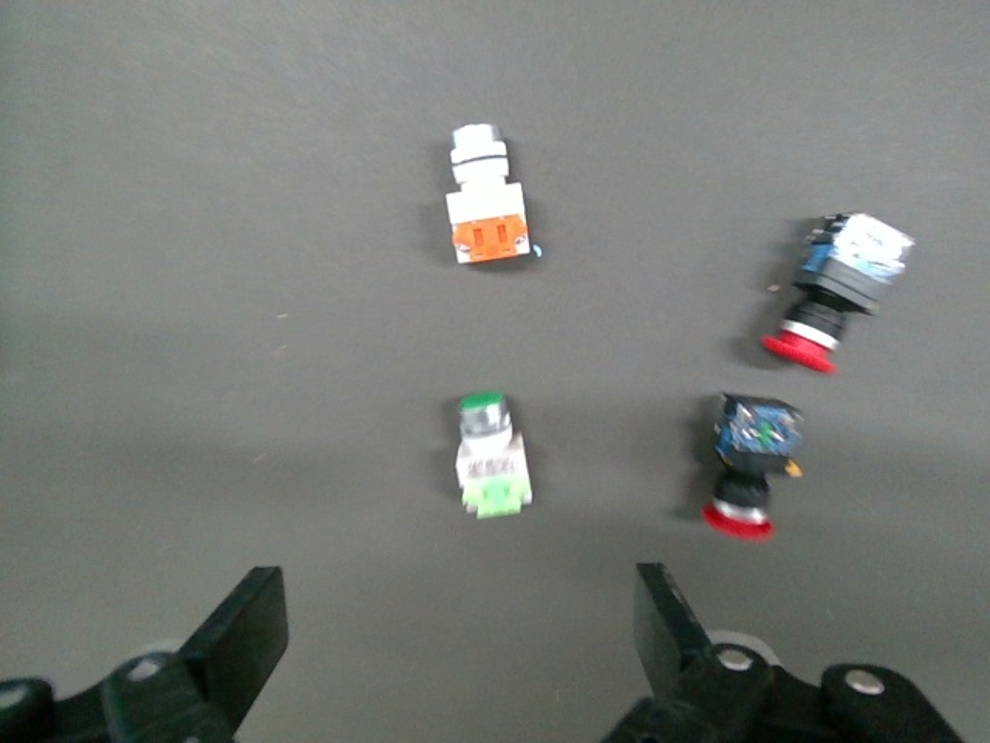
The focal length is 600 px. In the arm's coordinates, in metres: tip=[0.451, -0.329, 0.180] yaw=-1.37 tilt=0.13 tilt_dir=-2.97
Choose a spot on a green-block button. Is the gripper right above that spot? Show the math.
Green-block button: at (491, 463)
Where the gripper would land: (481, 428)
Error right in the image ≈ 0.005 m
Error up in the image ≈ -0.018 m
Image right, in the arm's axes = (cos(yaw), sin(yaw)) = (cos(-1.37), sin(-1.37)) = (0.199, -0.980)
Image up, in the arm's axes = (-sin(yaw), cos(yaw)) = (0.980, 0.199)
Move = error right × image right + error up × image up = 0.005 × (0.199, -0.980) + (-0.018) × (0.980, 0.199) = (-0.017, -0.008) m
Target = tip + move = (0.451, -0.329) + (-0.017, -0.008) = (0.434, -0.337) m
Length of the move = √((-0.017)² + (-0.008)²) = 0.019 m
Lined up (within 0.02 m)? 0.019 < 0.02, so yes
